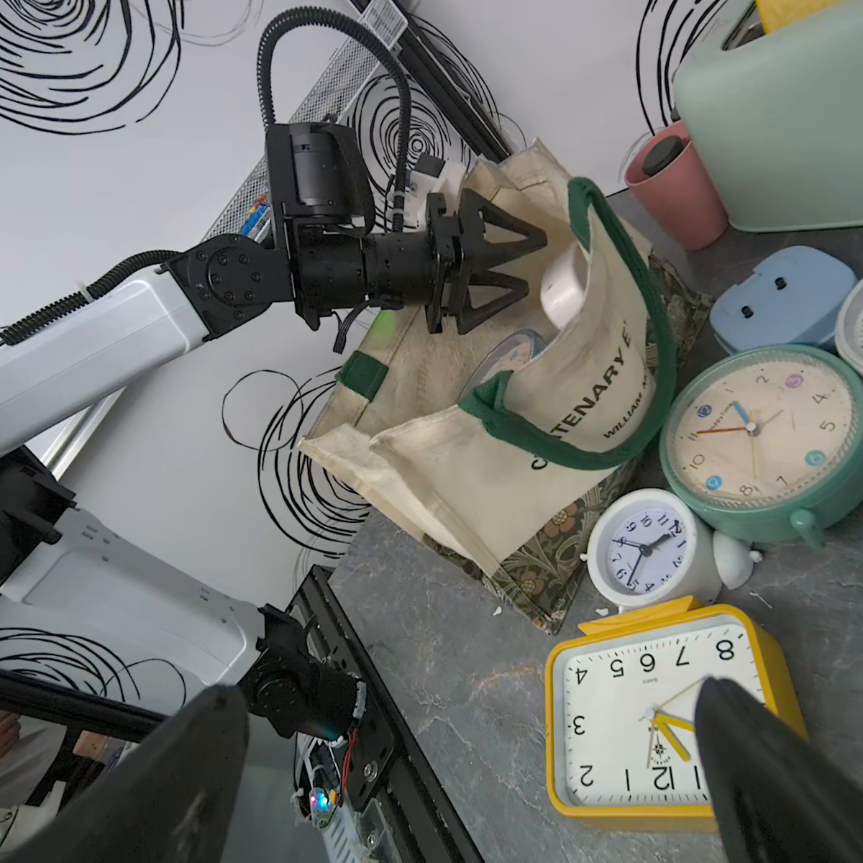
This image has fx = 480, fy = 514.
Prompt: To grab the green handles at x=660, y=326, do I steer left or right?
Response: right

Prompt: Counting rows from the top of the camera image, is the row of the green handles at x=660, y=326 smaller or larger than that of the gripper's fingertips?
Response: smaller

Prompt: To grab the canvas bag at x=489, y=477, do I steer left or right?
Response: right

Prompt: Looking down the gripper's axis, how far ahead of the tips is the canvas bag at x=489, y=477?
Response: 22.1 centimetres

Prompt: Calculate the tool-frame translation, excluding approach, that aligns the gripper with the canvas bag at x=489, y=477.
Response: right by 1.1 centimetres; down by 8.8 centimetres

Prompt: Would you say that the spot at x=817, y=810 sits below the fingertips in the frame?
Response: yes

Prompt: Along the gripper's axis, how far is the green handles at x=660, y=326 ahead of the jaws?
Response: 28.9 centimetres

